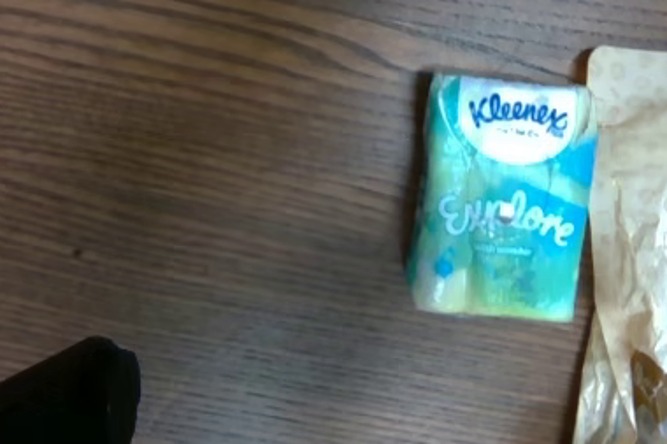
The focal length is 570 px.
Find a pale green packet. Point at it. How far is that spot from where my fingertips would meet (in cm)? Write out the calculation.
Where the fingertips would meet: at (395, 371), depth: about 9.5 cm
Pale green packet: at (509, 130), depth: about 17.0 cm
Forward = object depth - fingertip depth = 17.0 - 9.5 = 7.5 cm
Right of the fingertips: about 3.3 cm
Down from the fingertips: about -4.5 cm
Straight-line distance = sqrt(forward^2 + right^2 + down^2) = sqrt(7.5^2 + 3.3^2 + (-4.5)^2) = 9.3 cm
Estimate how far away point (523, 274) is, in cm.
17.6
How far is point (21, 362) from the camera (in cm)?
19.9
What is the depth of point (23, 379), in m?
0.076
